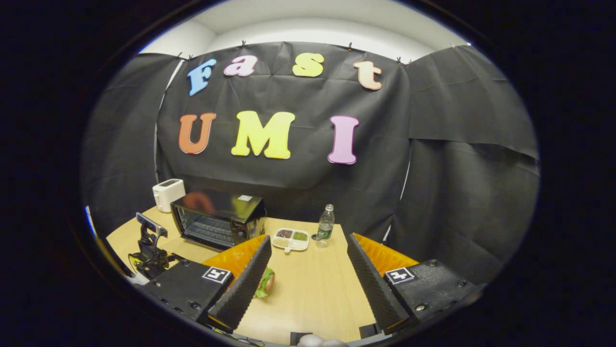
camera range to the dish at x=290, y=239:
61.5 centimetres.
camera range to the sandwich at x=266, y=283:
29.3 centimetres.
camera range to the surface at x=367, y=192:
87.1 centimetres.
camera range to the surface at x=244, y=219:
44.8 centimetres.
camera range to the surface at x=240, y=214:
47.2 centimetres.
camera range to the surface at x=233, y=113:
76.5 centimetres.
